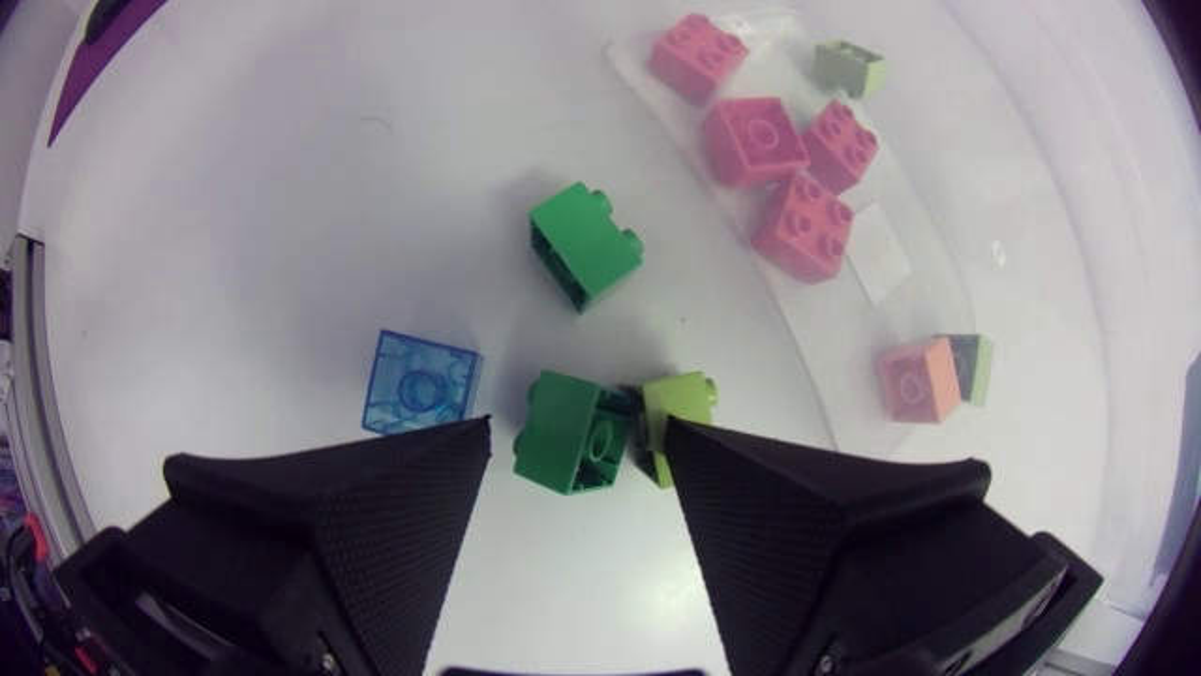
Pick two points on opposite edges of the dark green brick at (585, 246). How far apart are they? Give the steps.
Real size ≈ 3.2 cm
Opposite edges: (548, 198), (615, 284)
Apparent size = √((615 − 548)² + (284 − 198)²) = 109 px
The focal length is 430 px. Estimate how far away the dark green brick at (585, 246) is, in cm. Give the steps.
Distance from the camera = focal length × real size / apparent size = 430 × 3.2 / 109 = 12.6 cm
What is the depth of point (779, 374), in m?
0.155
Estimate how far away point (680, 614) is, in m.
0.137
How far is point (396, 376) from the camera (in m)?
0.121
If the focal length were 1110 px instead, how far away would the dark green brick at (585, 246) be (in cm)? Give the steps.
Distance from the camera = focal length × real size / apparent size = 1110 × 3.2 / 109 = 32.6 cm
